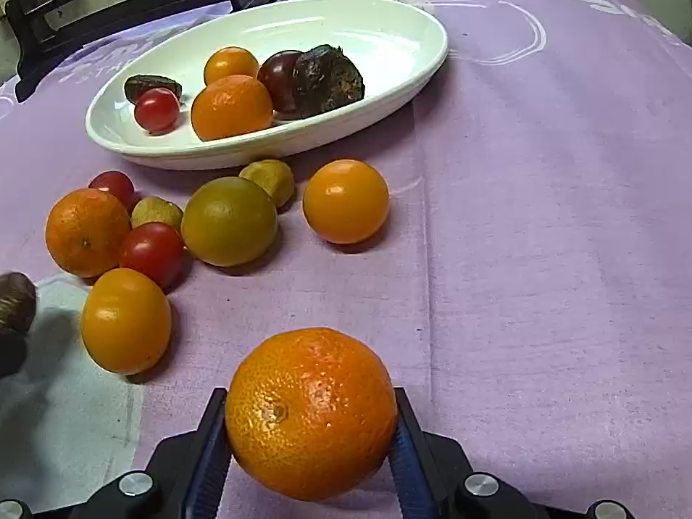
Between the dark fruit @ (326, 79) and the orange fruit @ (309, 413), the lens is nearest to the orange fruit.
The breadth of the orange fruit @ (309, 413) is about 4.1 cm.
